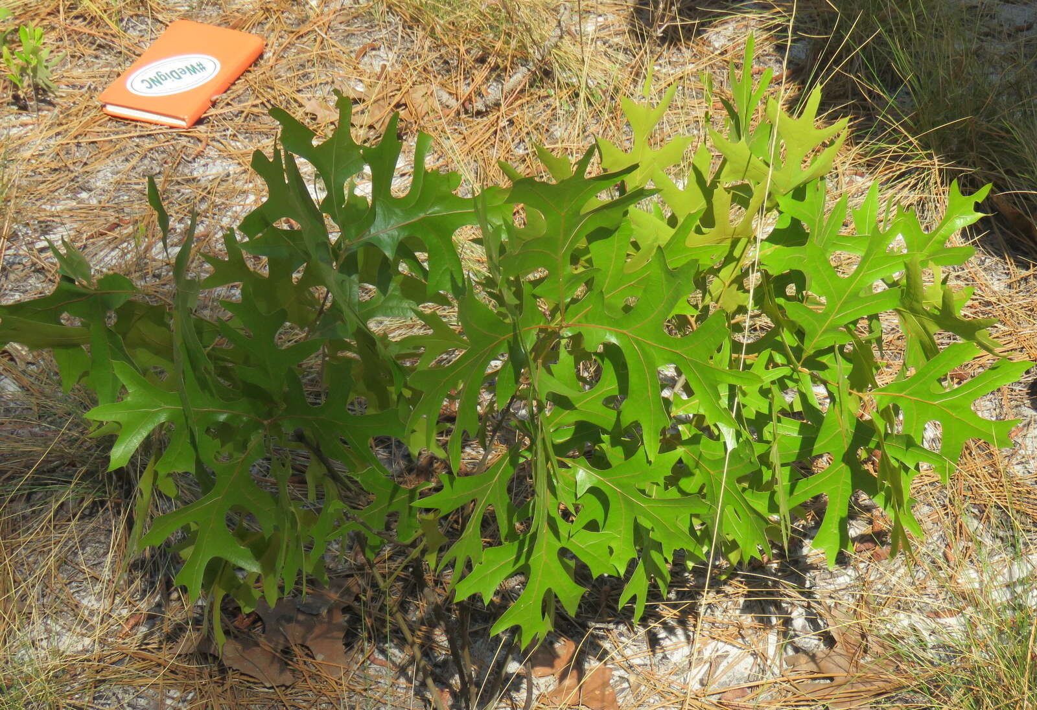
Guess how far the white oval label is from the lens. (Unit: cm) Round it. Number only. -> 103
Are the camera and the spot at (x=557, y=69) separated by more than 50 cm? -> Yep.
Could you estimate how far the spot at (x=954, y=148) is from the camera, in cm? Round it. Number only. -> 93
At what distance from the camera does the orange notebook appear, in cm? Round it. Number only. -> 103
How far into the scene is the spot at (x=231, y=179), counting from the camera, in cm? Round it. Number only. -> 96
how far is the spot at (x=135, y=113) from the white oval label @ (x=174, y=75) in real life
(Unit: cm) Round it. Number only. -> 5
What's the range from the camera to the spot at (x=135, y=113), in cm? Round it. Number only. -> 101
